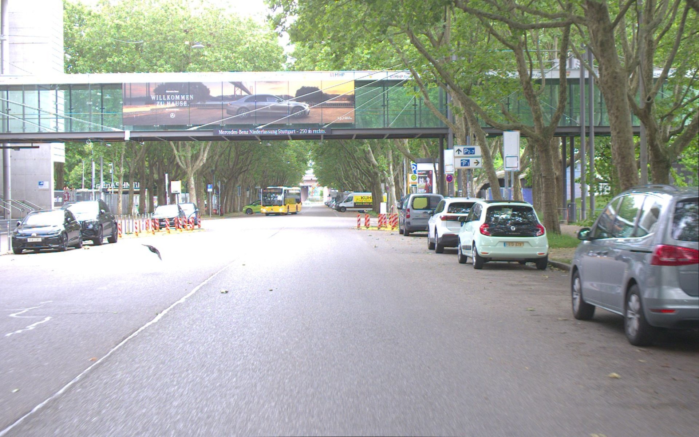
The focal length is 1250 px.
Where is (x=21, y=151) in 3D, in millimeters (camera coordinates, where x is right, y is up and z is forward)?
(-18256, 3475, 69961)

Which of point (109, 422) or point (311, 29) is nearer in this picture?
point (109, 422)

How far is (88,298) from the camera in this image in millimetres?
19470

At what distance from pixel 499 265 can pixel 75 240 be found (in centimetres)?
1793

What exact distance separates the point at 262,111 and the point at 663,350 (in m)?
52.2

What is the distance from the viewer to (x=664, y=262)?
12.6 m

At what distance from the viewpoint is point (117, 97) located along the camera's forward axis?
64.6 m

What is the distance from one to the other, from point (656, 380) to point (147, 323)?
6.71 m

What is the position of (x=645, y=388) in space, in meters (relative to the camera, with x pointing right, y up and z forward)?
(2.50, -1.45, 10.44)

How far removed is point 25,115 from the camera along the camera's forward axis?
210ft

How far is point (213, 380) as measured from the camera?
10611mm

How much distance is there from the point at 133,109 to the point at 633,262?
2081 inches

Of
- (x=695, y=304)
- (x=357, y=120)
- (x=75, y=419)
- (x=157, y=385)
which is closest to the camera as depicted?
(x=75, y=419)

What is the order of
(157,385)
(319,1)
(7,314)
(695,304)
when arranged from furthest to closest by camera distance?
(319,1), (7,314), (695,304), (157,385)

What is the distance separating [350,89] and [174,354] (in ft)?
174

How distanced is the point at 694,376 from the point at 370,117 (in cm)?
5366

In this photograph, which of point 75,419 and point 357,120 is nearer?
point 75,419

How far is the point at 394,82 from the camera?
68.4 metres

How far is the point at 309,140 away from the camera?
68949 mm

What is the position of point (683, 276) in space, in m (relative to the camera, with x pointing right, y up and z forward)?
(3.36, -0.61, 12.46)

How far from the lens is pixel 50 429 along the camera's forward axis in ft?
27.0

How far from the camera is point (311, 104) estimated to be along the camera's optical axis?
64467 mm

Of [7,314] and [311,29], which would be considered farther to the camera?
[311,29]
